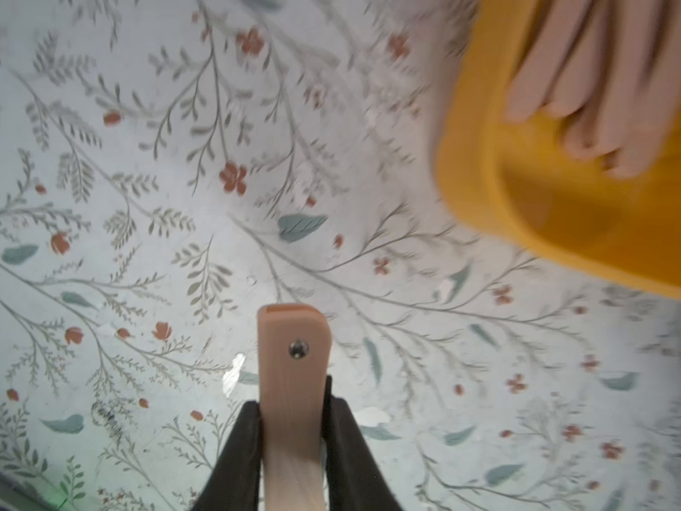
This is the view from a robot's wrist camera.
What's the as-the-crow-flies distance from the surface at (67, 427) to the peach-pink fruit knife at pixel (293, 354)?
21.7 cm.
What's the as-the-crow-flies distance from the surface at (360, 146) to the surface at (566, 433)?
24.6 cm.
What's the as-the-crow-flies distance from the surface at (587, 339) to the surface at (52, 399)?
37.5 cm.
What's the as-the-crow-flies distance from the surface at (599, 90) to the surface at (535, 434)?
21.6 cm.
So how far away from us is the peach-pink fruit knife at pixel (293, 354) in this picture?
7.7 cm.
